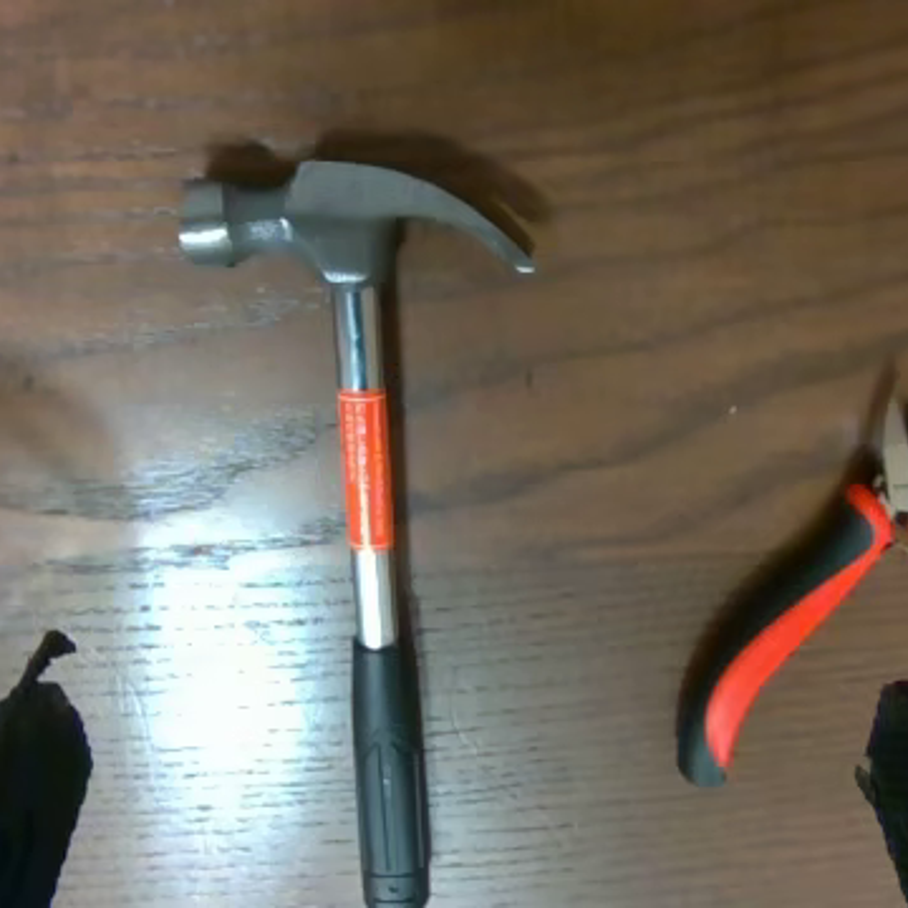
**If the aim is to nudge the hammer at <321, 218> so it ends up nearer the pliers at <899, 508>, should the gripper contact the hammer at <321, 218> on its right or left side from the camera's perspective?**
left

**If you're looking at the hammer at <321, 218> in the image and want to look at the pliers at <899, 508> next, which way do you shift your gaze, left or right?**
right

